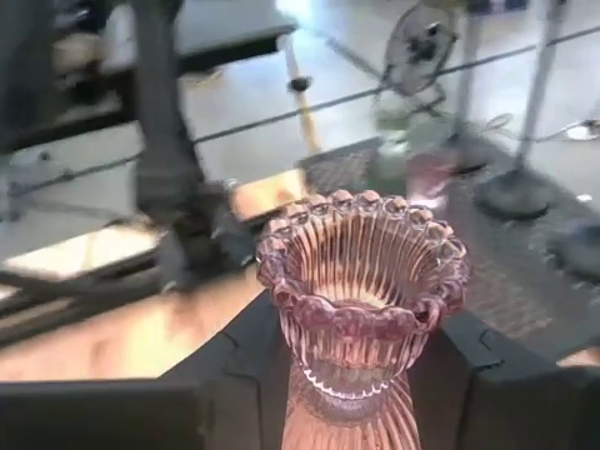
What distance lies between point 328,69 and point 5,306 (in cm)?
302.7

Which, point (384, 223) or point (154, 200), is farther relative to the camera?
point (154, 200)

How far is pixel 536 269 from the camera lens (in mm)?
326

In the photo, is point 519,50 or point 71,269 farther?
point 519,50

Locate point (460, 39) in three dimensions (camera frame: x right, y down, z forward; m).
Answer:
(1.296, -1.496, 3.245)

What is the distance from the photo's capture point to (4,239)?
2.113 meters

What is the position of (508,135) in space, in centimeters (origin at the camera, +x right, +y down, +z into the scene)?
(114.1, -48.9, 220.3)

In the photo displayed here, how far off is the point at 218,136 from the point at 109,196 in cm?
76.6

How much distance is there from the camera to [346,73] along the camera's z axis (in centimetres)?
307.4

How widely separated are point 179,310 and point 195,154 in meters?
0.200

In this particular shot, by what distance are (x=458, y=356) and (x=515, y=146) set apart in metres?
2.368

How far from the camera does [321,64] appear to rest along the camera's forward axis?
327.1 centimetres

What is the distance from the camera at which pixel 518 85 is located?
260.2cm

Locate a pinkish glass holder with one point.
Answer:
(360, 294)

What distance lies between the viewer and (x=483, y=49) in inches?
122.57

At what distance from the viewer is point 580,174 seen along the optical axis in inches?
73.77

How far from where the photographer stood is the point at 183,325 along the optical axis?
1.648ft

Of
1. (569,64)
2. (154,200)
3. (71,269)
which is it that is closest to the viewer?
(154,200)
